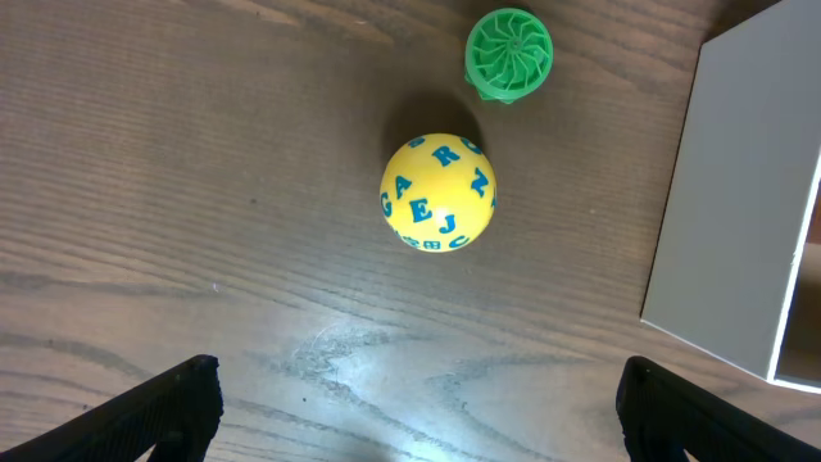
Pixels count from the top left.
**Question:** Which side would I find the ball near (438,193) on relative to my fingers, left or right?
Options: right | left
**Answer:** right

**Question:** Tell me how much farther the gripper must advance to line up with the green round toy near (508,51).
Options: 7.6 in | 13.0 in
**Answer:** 7.6 in

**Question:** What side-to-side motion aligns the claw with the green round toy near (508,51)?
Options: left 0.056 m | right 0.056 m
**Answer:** right 0.056 m

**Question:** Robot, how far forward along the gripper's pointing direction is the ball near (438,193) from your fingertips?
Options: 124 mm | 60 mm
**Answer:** 124 mm

